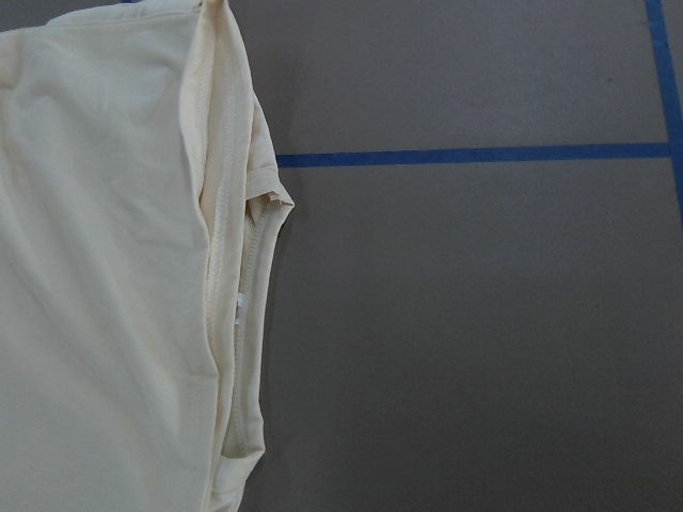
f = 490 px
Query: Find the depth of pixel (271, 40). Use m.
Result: 0.370 meters
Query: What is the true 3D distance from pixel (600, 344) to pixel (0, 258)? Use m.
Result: 0.380 meters
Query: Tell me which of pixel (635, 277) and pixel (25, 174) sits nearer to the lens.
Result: pixel (635, 277)
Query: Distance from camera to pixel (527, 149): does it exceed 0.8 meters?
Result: no
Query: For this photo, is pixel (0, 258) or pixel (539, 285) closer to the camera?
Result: pixel (539, 285)
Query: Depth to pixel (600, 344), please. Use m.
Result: 0.265 meters
